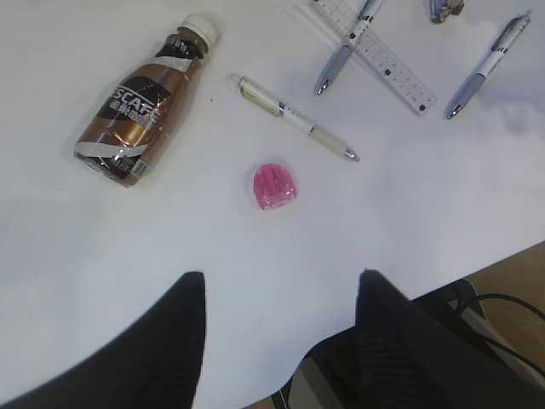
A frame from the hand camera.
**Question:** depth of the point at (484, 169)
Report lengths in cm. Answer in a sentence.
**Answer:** The point at (484, 169) lies at roughly 42.0 centimetres from the camera.

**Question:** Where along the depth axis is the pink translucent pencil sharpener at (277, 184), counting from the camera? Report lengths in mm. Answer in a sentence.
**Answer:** In this image, the depth of the pink translucent pencil sharpener at (277, 184) is roughly 388 millimetres.

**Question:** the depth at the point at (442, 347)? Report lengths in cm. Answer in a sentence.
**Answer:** Measured from the camera, the point at (442, 347) is 7.9 centimetres away.

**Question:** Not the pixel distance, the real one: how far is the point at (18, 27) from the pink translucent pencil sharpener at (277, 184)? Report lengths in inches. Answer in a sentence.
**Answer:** The distance of the point at (18, 27) from the pink translucent pencil sharpener at (277, 184) is about 11.5 inches.

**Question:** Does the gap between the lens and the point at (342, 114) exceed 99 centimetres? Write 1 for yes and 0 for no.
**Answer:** 0

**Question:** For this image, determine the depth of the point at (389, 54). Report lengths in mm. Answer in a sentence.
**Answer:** The distance between the lens and the point at (389, 54) is 422 millimetres.

